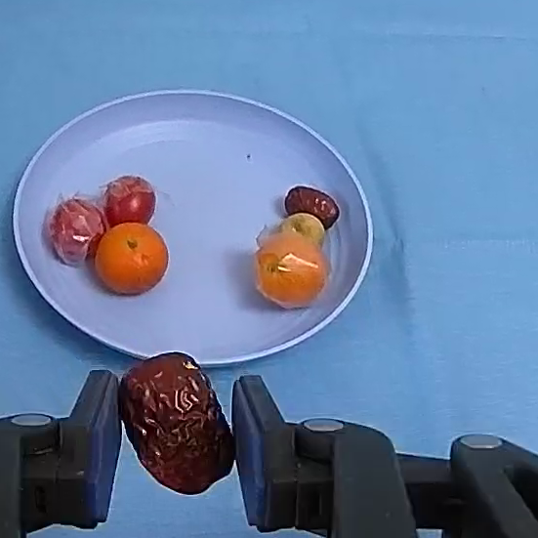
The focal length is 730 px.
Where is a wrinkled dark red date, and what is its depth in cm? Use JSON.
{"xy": [171, 409], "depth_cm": 13.4}
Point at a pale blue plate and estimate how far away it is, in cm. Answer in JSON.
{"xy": [220, 158], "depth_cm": 46.4}
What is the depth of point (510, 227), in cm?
44.3
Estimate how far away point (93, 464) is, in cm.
10.1
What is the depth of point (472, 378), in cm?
36.9
